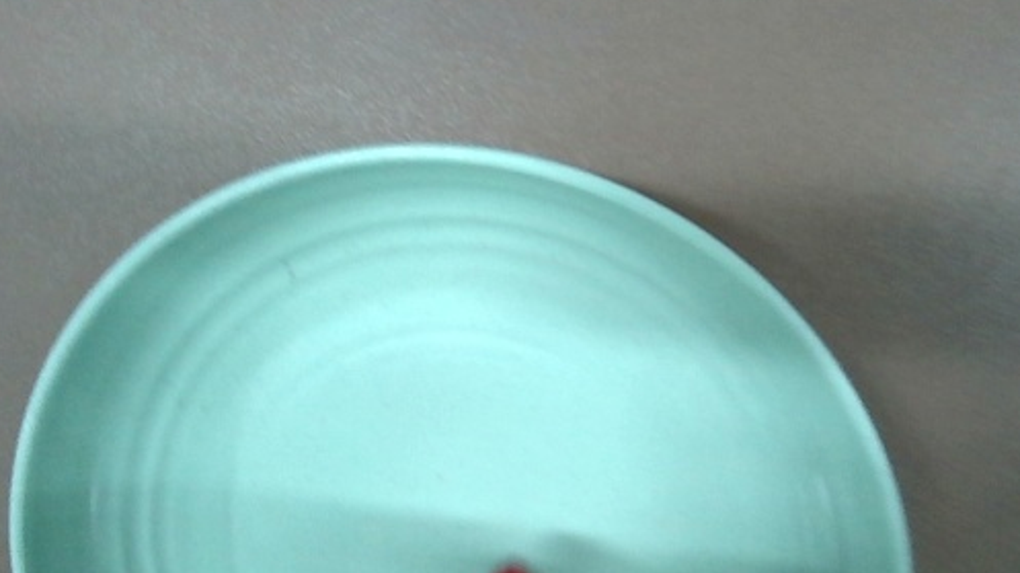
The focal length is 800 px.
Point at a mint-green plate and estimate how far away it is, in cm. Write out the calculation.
Position in the image: (386, 370)
Edges: (17, 454), (883, 454)
Size in pixels = 883 - 17 = 866 px
Actual size ≈ 18.5 cm
Depth = focal length × actual size / size in pixels = 800 × 18.5 / 866 = 17.1 cm
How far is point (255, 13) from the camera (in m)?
0.171
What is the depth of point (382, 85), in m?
0.172
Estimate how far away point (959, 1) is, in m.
0.158
